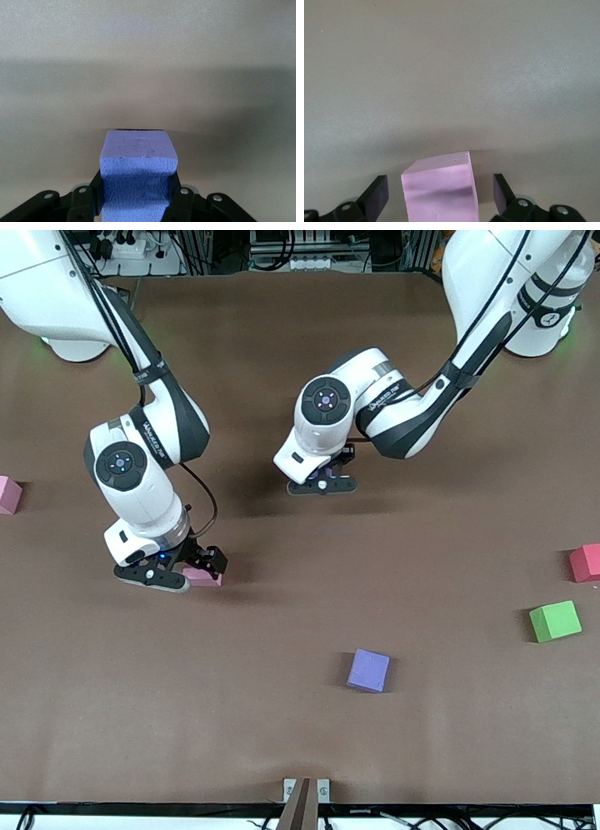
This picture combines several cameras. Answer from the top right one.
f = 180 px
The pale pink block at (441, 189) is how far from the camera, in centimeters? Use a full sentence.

The estimated depth of the pale pink block at (441, 189) from the camera is 14.8 cm.

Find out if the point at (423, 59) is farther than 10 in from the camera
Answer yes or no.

No.

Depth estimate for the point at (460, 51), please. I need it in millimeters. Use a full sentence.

Measured from the camera, the point at (460, 51) is 214 mm away.

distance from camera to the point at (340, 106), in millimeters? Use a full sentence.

Measured from the camera, the point at (340, 106) is 229 mm away.

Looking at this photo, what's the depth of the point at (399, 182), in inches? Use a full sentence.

The depth of the point at (399, 182) is 8.7 in.

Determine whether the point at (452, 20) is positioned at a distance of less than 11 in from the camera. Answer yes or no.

Yes.

